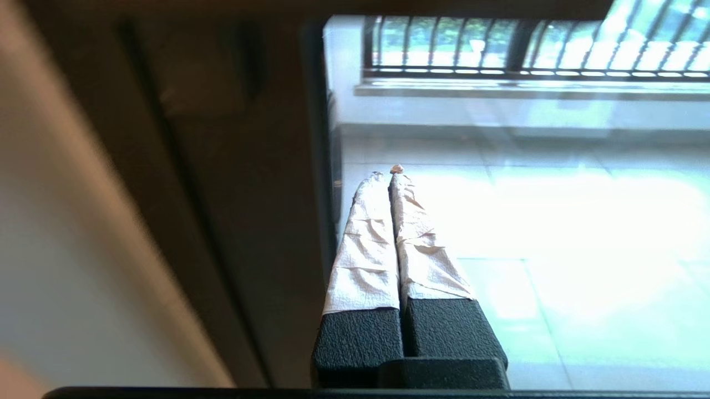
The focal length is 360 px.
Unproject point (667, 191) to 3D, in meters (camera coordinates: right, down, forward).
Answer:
(1.447, -0.069, 1.649)

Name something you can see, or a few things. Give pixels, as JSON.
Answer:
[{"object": "dark stile", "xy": [250, 221]}]

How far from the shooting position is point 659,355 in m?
1.120

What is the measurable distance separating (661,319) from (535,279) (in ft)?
1.331

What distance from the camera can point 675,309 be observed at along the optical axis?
123.6 cm

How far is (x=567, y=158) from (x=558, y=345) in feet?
3.476

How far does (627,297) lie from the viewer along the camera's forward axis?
4.167ft

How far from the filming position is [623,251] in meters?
1.420

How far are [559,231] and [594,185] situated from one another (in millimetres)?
393

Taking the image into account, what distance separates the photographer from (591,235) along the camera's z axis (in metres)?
1.479

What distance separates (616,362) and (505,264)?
0.448 m

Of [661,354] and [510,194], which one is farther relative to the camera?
[510,194]

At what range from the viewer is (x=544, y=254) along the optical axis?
4.646ft

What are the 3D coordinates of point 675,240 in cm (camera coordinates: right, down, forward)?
(130.3, 14.1, 145.0)

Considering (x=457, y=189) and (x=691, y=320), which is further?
(x=457, y=189)

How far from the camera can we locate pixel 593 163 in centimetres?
179.2

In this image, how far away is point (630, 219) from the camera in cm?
154.3
